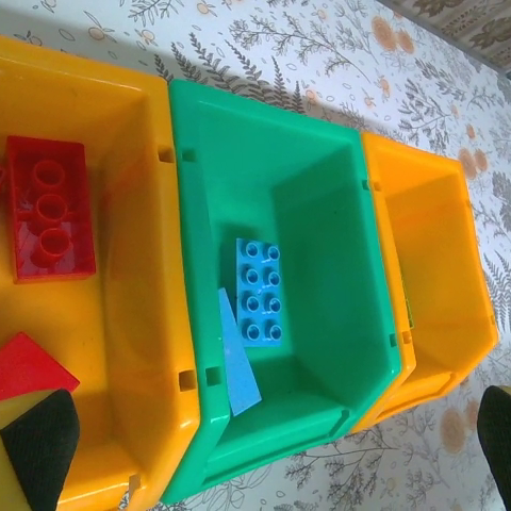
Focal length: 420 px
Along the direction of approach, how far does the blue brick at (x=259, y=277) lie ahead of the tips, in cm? It's 14.7 cm.
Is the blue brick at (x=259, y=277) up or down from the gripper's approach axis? It's down.
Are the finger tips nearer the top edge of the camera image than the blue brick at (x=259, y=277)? No.
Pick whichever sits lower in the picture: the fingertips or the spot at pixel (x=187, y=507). The spot at pixel (x=187, y=507) is lower in the picture.
